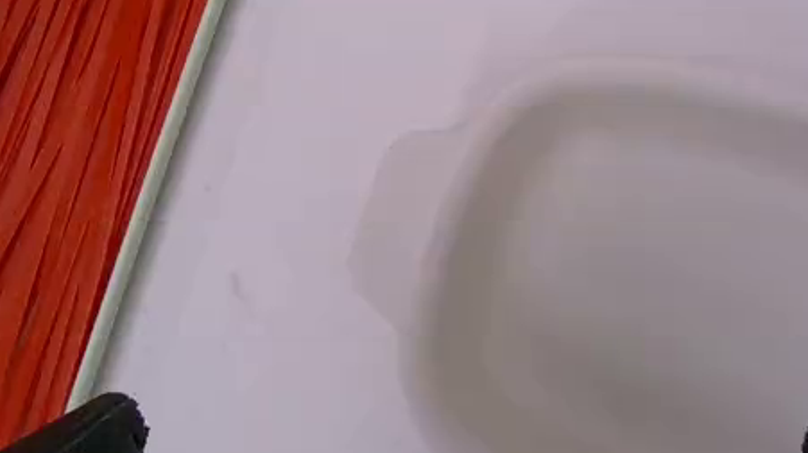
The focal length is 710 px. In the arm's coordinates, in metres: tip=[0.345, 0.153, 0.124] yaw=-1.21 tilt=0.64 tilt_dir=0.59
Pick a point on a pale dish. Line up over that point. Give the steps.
Pale dish: pixel (706, 274)
Going straight down, the gripper lands at: (556, 343)
Offset right in the picture ≈ 0.051 m
Offset up in the picture ≈ 0.022 m
Picture right, in the arm's axes = (cos(yaw), sin(yaw)) = (cos(-1.21), sin(-1.21)) = (0.353, -0.936)
Picture up, in the arm's axes = (-sin(yaw), cos(yaw)) = (0.936, 0.353)
Move = offset right · picture right + offset up · picture up = 0.051 · (0.353, -0.936) + 0.022 · (0.936, 0.353) = (0.039, -0.040) m
Target = tip + move = (0.345, 0.153) + (0.039, -0.040) = (0.384, 0.113) m
Distance to move = √(0.039² + (-0.040)²) = 0.056 m
Lined up already (within 0.02 m)? 0.056 ≥ 0.02, so no
